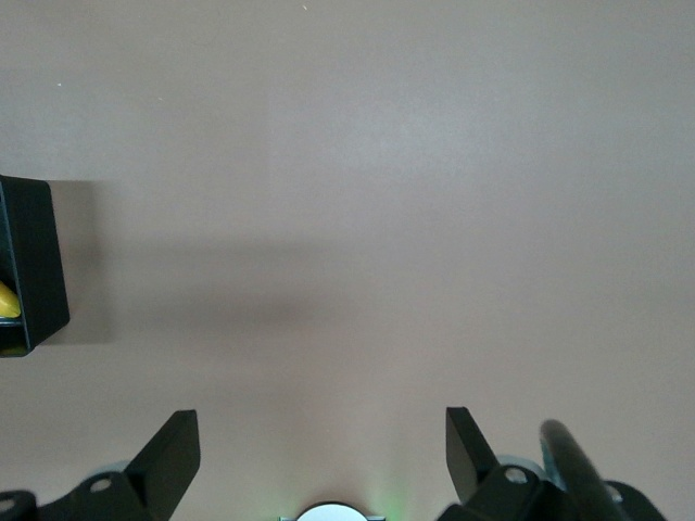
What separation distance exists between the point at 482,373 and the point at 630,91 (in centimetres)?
48.2

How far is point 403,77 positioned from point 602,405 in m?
0.626

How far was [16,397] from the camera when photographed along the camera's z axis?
0.674m

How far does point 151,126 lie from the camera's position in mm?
600

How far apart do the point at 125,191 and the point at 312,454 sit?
515 millimetres

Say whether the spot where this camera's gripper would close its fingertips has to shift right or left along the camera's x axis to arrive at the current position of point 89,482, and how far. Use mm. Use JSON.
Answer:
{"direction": "left", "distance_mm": 54}

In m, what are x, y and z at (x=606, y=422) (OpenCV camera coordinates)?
(0.439, 0.275, 0.713)

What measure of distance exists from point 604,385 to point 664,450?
17.3 centimetres

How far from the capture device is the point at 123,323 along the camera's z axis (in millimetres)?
655

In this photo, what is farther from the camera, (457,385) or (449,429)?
(457,385)

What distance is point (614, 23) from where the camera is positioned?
0.593 metres

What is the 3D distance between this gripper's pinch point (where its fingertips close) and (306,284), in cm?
49.0

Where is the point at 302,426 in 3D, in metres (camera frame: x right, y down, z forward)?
(-0.079, 0.273, 0.698)

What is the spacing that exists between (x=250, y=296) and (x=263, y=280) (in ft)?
0.110

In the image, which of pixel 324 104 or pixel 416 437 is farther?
pixel 416 437

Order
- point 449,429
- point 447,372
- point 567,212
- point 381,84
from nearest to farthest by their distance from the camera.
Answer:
point 449,429 → point 381,84 → point 567,212 → point 447,372

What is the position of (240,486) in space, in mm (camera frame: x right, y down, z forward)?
(-188, 387, 718)

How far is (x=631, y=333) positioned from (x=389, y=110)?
20.96 inches

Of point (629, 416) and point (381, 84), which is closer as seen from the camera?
point (381, 84)

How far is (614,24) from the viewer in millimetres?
594

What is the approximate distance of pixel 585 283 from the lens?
0.664 m

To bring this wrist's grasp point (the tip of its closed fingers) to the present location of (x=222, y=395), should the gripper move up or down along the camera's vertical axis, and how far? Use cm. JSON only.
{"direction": "down", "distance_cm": 15.8}

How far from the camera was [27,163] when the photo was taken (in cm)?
60.4

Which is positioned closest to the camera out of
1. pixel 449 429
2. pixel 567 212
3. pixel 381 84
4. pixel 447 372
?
pixel 449 429

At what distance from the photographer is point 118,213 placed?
0.622 metres

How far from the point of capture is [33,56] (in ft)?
1.900

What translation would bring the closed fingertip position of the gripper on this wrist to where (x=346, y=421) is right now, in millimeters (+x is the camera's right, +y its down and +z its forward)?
(6, 206, 534)
